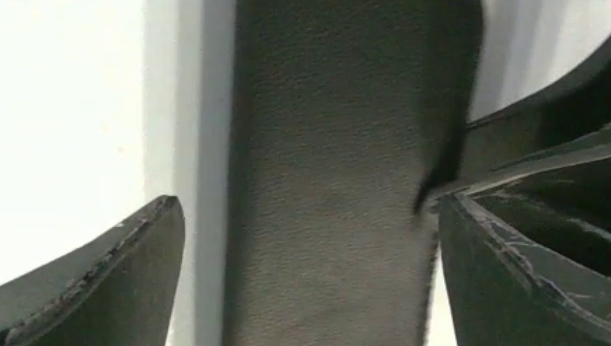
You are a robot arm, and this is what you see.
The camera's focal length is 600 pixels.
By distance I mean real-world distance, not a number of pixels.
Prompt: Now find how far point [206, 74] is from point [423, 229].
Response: 103 millimetres

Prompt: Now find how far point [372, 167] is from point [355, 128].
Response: 17 millimetres

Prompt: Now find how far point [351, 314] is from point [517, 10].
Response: 159 millimetres

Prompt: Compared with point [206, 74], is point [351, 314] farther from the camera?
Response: yes

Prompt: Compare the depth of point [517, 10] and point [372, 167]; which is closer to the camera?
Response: point [372, 167]

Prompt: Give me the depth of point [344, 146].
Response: 210 millimetres

